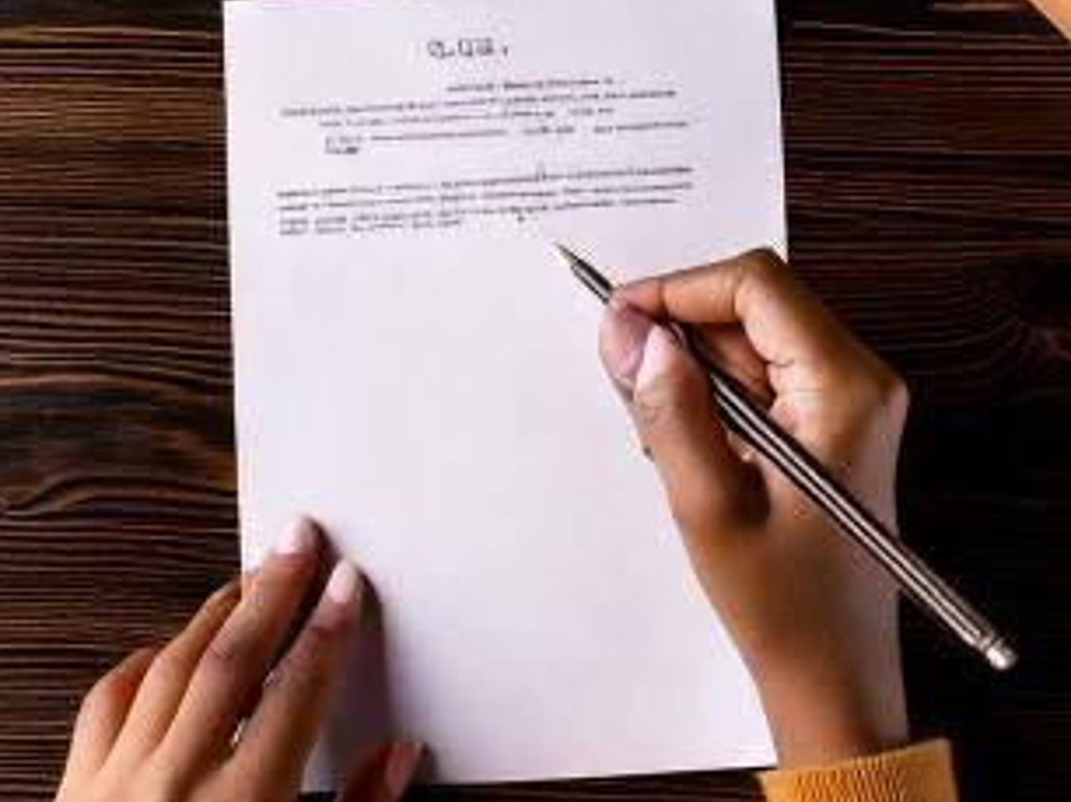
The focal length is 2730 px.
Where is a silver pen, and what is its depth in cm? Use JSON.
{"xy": [824, 492], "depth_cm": 74.2}
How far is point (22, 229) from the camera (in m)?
0.806
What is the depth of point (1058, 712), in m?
0.793
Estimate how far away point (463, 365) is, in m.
0.799
